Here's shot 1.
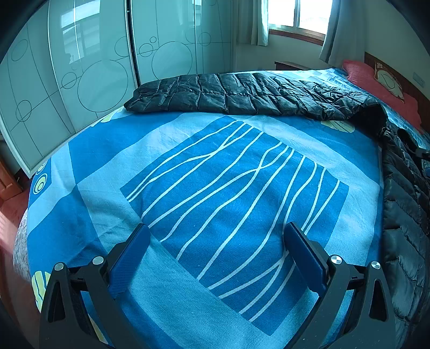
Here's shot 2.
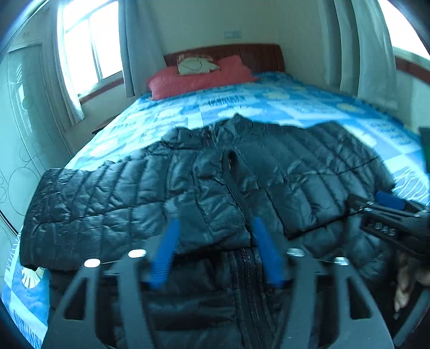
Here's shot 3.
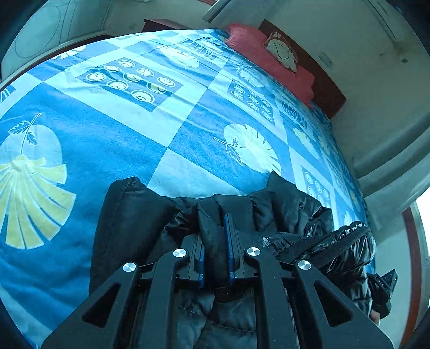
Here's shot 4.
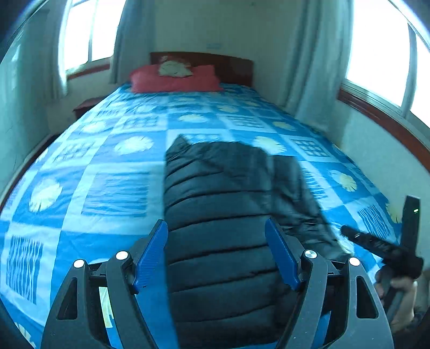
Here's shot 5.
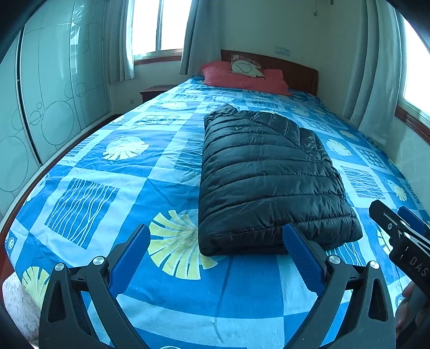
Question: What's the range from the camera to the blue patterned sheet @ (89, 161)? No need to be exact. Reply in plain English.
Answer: Along the camera's viewing axis, the blue patterned sheet @ (89, 161) is 13 inches out.

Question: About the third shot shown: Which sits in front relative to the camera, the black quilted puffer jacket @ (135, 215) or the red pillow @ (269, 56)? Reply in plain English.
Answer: Between the red pillow @ (269, 56) and the black quilted puffer jacket @ (135, 215), the nearer to the camera turns out to be the black quilted puffer jacket.

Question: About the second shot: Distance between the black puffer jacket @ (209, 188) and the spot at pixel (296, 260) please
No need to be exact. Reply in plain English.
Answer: Between the black puffer jacket @ (209, 188) and the spot at pixel (296, 260), the distance is 6 inches.

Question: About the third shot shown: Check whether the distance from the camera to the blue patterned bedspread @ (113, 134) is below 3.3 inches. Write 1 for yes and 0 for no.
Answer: 0

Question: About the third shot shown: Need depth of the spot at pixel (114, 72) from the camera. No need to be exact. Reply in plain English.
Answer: Looking through the camera, the spot at pixel (114, 72) is about 7 inches away.

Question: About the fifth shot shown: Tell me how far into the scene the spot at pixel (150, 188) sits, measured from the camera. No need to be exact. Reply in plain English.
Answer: From the lens, the spot at pixel (150, 188) is about 12 inches away.

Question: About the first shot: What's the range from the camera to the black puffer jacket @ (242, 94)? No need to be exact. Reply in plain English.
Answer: The black puffer jacket @ (242, 94) is at a depth of 9 inches.

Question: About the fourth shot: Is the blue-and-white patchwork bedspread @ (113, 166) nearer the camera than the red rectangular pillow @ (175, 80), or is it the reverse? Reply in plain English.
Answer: Of the two, the blue-and-white patchwork bedspread @ (113, 166) and the red rectangular pillow @ (175, 80), the one nearest the camera is the blue-and-white patchwork bedspread.

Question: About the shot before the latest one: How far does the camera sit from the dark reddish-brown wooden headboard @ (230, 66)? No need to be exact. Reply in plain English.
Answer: Measured from the camera, the dark reddish-brown wooden headboard @ (230, 66) is 59 inches away.

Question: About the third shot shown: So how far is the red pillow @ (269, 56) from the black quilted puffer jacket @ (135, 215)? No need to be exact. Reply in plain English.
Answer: Straight-line distance, the red pillow @ (269, 56) to the black quilted puffer jacket @ (135, 215): 47 inches.

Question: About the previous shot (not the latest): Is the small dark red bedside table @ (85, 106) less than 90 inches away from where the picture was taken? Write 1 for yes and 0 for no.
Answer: 1

